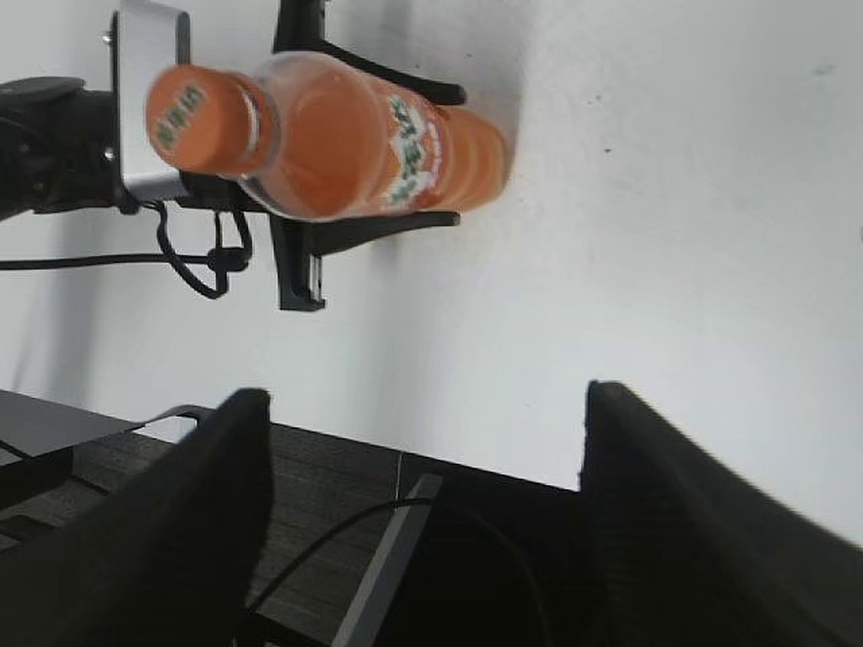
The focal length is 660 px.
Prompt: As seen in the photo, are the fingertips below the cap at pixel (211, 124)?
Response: Yes

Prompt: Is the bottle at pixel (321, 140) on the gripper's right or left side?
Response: Left

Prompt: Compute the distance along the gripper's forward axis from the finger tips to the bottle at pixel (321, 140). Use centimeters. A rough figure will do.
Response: ~12 centimeters

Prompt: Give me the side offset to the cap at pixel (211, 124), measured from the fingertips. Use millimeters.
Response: Left by 59 millimeters

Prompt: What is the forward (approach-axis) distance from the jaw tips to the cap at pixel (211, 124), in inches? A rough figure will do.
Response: ~4 inches

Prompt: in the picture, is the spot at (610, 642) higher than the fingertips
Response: No

